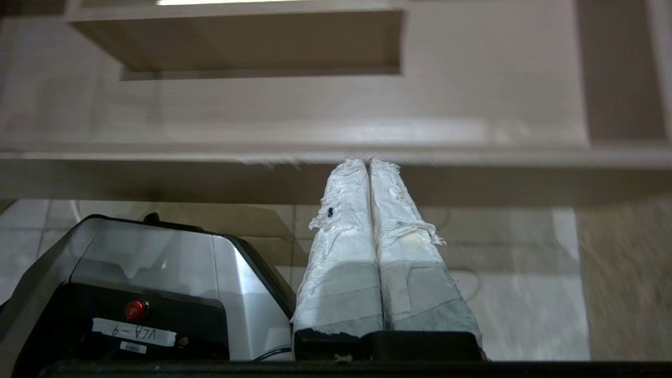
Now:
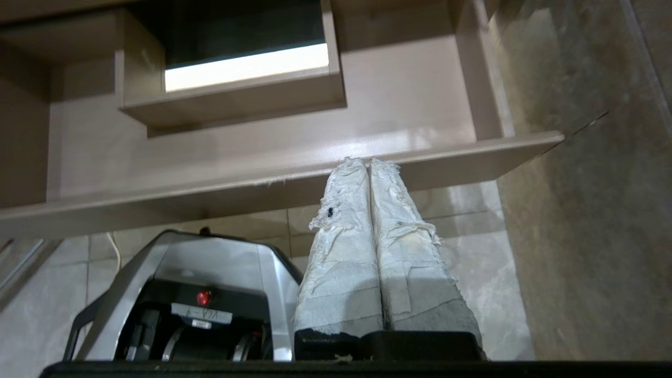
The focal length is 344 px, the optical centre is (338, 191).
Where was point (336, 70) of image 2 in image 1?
[398, 6]
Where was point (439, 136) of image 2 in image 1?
[532, 134]
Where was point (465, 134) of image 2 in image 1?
[573, 136]
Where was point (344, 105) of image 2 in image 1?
[397, 71]
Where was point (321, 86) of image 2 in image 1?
[369, 32]
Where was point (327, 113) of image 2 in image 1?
[371, 79]
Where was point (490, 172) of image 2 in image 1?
[619, 200]
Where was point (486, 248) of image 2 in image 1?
[550, 296]
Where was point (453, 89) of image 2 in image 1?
[560, 69]
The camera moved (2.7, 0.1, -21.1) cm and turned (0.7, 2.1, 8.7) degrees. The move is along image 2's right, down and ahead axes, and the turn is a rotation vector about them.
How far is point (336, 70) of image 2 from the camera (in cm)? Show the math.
Same point in image 1: (398, 6)
Lens distortion: small
Corrected for the turn = (398, 6) rotated by (-0.7, -2.1, -8.7) degrees = (357, 6)
Parallax in y = 6 - 70 = -64 px
Pixels from centre = 6 - 191 = -185 px
Depth = (focal length * move down - pixels from centre * move ahead) / parallax = (344 * 0.1 - (-185) * (-21.1)) / (-64) = (34.4 - 3903.5) / (-64) = -3869.1 / (-64) = 60.5 cm
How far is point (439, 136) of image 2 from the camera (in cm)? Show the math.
Same point in image 1: (532, 134)
Lens distortion: small
Corrected for the turn = (532, 134) rotated by (-0.7, -2.1, -8.7) degrees = (505, 112)
Parallax in x = 505 - 439 = 66 px
Pixels from centre = 505 - 338 = 167 px
Depth = (focal length * move right - pixels from centre * move ahead) / parallax = (344 * 2.7 - 167 * (-21.1)) / 66 = (928.8 - (-3523.7)) / 66 = 4452.5 / 66 = 67.5 cm
